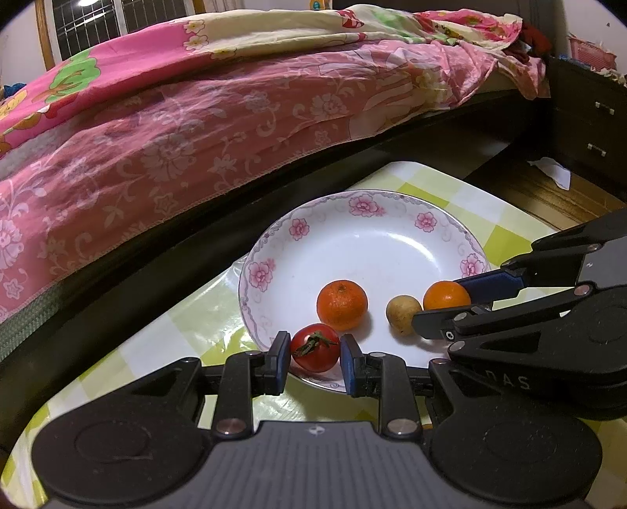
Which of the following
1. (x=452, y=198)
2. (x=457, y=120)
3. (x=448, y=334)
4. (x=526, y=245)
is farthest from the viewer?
(x=457, y=120)

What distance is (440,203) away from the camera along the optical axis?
0.950 feet

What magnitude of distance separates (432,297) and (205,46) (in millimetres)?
329

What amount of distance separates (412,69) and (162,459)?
435 mm

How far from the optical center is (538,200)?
740mm

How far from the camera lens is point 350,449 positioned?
53 mm

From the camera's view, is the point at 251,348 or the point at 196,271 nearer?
the point at 251,348

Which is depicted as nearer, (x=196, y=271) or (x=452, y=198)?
(x=196, y=271)

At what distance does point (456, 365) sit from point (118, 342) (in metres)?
0.27

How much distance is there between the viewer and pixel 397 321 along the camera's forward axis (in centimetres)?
18.3

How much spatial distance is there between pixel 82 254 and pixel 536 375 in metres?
0.28

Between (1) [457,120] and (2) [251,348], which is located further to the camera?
(1) [457,120]

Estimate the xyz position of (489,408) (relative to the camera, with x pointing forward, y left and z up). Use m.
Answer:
(0.059, -0.045, -0.036)

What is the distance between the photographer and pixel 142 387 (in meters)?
0.07

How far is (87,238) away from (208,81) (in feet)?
0.55

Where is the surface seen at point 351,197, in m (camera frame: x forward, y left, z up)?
(0.263, -0.034, 0.069)

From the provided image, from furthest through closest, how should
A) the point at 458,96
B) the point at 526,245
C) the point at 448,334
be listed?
the point at 458,96, the point at 526,245, the point at 448,334

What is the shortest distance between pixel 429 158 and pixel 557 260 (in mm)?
346

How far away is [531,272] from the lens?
0.438 ft

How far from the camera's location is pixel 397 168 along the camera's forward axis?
335 mm

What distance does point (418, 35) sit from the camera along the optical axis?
43.3 centimetres

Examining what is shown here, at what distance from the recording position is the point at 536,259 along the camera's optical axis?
0.13 metres

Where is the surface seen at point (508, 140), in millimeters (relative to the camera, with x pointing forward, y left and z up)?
(654, -569, 384)
